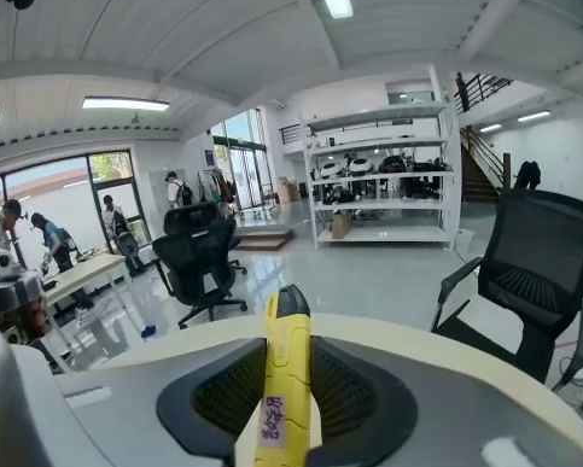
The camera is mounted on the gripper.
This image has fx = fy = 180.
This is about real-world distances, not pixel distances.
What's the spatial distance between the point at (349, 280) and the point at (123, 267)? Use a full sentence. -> The segment joining the point at (349, 280) and the point at (123, 267) has a length of 7 ft.
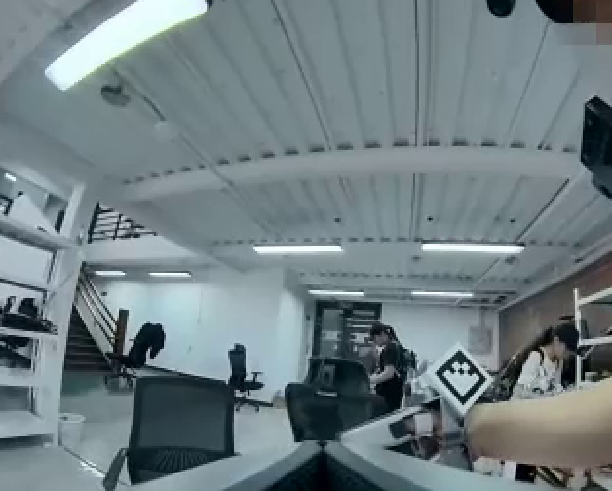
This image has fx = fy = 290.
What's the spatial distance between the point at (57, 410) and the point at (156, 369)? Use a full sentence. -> The segment joining the point at (57, 410) and the point at (156, 369) has a length of 9 ft.
